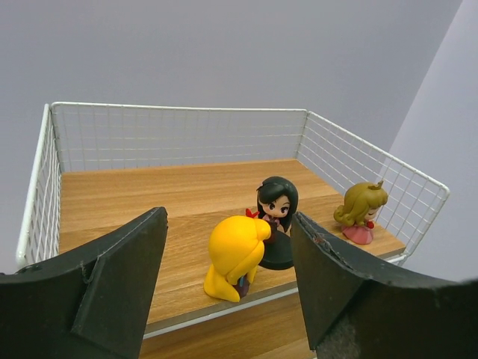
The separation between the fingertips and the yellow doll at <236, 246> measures 3.2 centimetres.
